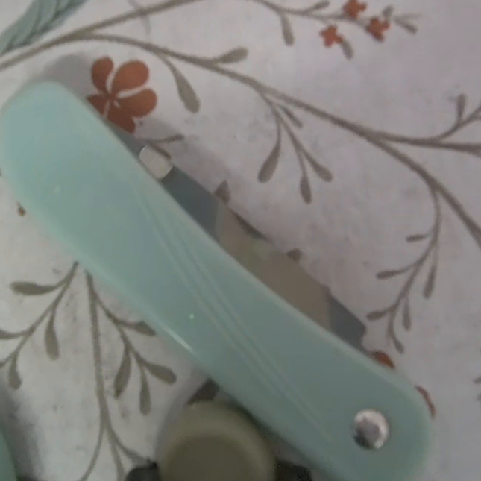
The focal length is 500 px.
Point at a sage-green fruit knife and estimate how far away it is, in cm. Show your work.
Position in the image: (221, 294)
Edges: (5, 105), (419, 466)
Size in the image = sqrt((419 - 5)^2 + (466 - 105)^2) = 549 px
Real size ≈ 10.1 cm
Distance from the camera = focal length * real size / size in the image = 500 * 10.1 / 549 = 9.2 cm
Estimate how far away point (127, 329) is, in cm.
10.3
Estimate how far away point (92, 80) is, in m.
0.103
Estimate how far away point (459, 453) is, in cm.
9.7
